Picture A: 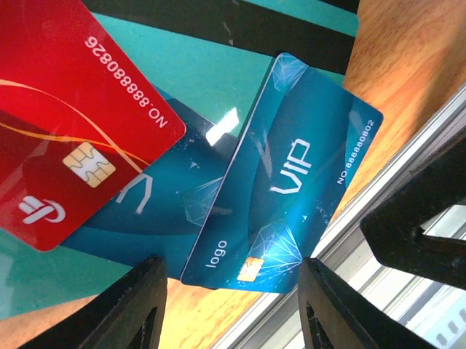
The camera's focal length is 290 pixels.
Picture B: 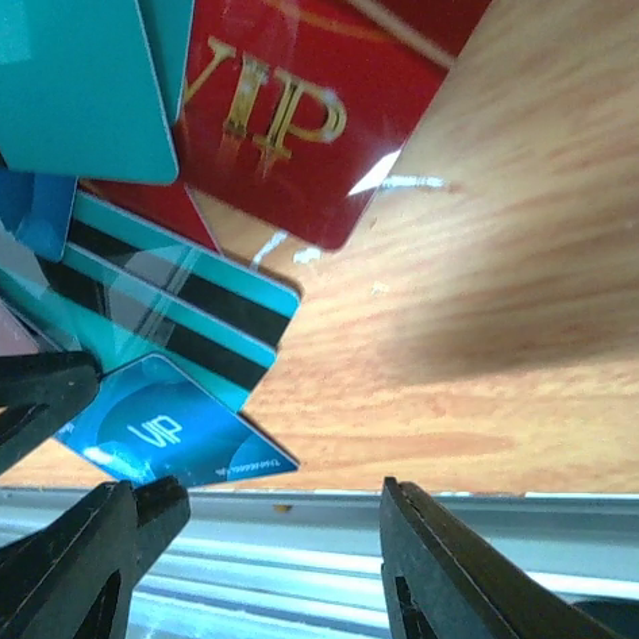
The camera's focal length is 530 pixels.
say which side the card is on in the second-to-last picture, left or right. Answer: right
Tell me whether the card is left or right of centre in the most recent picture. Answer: left
